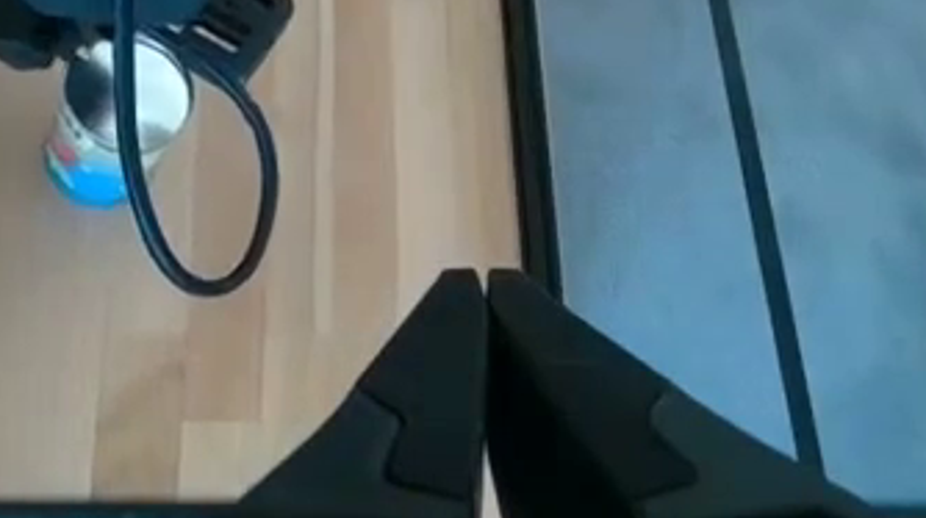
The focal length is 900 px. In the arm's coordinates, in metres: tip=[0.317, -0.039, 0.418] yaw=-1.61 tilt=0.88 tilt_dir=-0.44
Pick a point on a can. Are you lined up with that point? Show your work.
Can: at (81, 142)
Going straight down, the gripper lands at: (44, 496)
Error right in the image ≈ -0.016 m, after correcting for the viewing angle (in raw pixels, the point is right of the landing spot)
Error up in the image ≈ 0.169 m
Image right, in the arm's axes = (cos(yaw), sin(yaw)) = (cos(-1.61), sin(-1.61)) = (-0.039, -0.999)
Image up, in the arm's axes = (-sin(yaw), cos(yaw)) = (0.999, -0.039)
Move = error right × image right + error up × image up = -0.016 × (-0.039, -0.999) + 0.169 × (0.999, -0.039) = (0.169, 0.009) m
Target = tip + move = (0.317, -0.039) + (0.169, 0.009) = (0.486, -0.030) m
Length of the move = √(0.169² + 0.009²) = 0.169 m
Lined up (within 0.02 m)? 0.169 ≥ 0.02, so no
